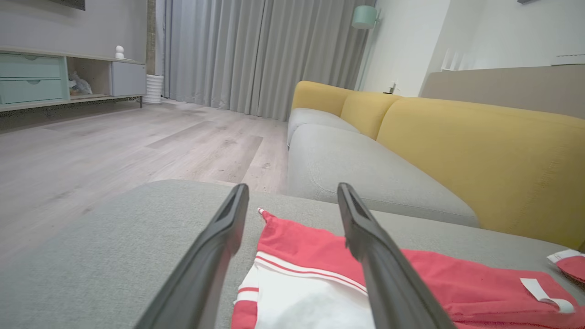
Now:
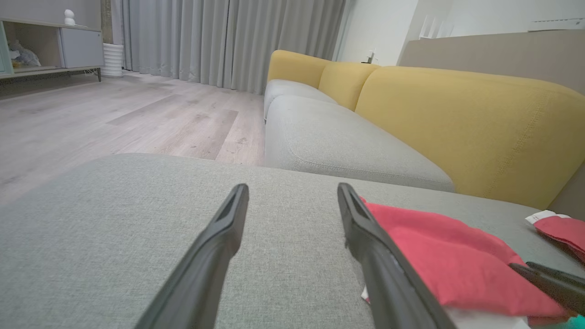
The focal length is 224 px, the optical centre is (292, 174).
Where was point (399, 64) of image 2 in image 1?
[421, 95]
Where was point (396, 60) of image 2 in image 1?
[418, 91]
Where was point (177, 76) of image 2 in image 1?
[209, 104]
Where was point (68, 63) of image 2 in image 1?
[115, 91]
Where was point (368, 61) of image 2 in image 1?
[390, 91]
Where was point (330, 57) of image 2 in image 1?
[352, 87]
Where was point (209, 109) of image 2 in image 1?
[236, 135]
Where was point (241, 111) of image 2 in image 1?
[265, 137]
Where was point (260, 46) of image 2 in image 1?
[286, 77]
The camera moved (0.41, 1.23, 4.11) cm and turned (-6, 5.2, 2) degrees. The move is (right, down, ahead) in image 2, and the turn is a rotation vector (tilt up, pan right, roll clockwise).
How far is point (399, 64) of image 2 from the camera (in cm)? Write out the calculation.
Match in image 1: (421, 95)
Lens distortion: small
Corrected for the turn = (421, 95) rotated by (6, -5.2, -2) degrees = (397, 68)
Shift in y = 68 - 64 = 4 px, too small to triangulate
Depth by eye ≈ 170.1 cm
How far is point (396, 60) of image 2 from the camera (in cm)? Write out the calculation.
Match in image 1: (418, 91)
Lens distortion: small
Corrected for the turn = (418, 91) rotated by (6, -5.2, -2) degrees = (394, 64)
Shift in y = 64 - 60 = 4 px, too small to triangulate
Depth by eye ≈ 169.4 cm
